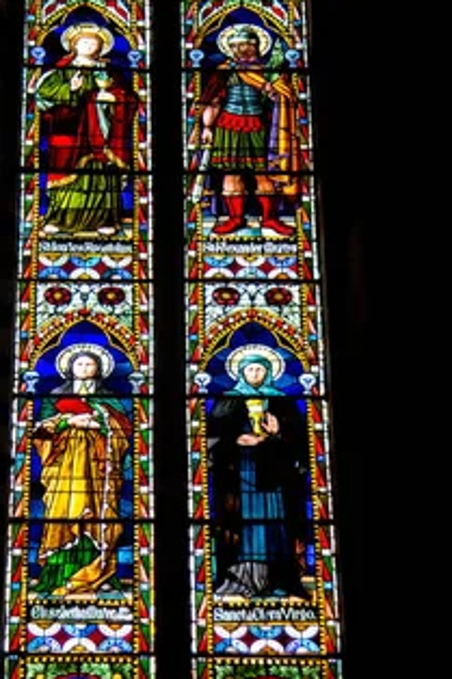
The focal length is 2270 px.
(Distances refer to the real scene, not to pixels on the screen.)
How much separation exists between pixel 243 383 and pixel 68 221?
2.92 feet

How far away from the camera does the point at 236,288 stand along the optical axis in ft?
26.2

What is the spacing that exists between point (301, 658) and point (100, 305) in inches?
56.8

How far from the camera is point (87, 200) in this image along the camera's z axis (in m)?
8.14

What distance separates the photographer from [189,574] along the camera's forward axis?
744 centimetres

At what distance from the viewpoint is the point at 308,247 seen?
810cm

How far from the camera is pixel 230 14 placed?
861 cm

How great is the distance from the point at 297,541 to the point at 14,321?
1.25 m

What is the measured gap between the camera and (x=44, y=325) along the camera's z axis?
785 centimetres

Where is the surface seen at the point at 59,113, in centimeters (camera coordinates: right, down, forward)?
(-61, -83, 834)

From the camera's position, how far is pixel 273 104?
843cm

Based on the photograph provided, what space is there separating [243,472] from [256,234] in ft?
3.12

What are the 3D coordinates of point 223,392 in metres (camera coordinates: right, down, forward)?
(-0.01, 0.18, 7.77)

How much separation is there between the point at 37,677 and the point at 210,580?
648mm

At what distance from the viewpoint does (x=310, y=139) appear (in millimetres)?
8368

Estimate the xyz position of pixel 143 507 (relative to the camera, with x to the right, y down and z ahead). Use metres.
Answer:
(-0.27, 0.55, 7.53)

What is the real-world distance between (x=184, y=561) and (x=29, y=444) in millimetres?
672

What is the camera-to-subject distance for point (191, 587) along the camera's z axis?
7422 millimetres
